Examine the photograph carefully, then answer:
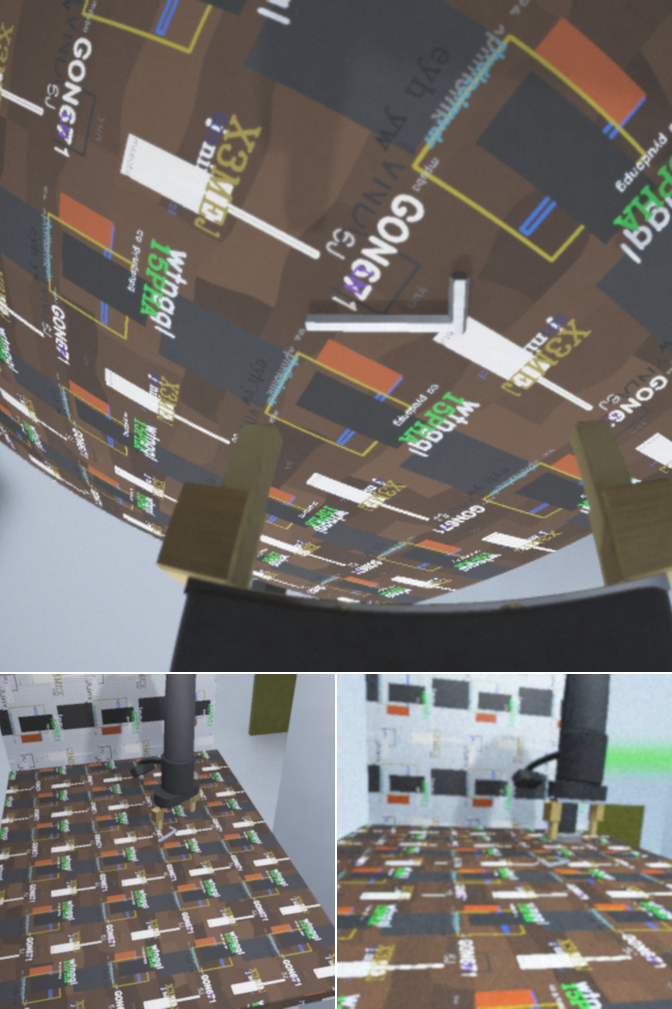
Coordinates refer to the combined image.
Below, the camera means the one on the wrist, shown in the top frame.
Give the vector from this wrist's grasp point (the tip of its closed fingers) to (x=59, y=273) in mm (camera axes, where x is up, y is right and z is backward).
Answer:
(66, -186, -61)

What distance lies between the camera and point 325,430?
0.215 meters

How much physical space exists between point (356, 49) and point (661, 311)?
15.5cm

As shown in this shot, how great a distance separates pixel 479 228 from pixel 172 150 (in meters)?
0.118

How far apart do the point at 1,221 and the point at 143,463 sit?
0.706 ft

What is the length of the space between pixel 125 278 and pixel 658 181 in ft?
0.751

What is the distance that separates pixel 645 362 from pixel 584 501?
13.6 centimetres

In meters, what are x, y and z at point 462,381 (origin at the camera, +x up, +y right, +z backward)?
(-0.021, 0.057, -0.173)

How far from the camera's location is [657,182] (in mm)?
98

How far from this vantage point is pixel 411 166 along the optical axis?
0.120 metres

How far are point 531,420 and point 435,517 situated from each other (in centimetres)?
12.3

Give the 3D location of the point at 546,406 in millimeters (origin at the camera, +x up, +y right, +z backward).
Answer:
(-35, 102, -173)

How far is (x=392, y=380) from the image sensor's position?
0.181 m

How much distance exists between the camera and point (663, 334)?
0.434 feet

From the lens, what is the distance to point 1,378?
11.42 inches

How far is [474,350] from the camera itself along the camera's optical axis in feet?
0.528

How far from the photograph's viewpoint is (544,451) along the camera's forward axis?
0.638 feet

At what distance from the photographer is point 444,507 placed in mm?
249

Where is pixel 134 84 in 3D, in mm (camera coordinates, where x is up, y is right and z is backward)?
(92, -81, -118)
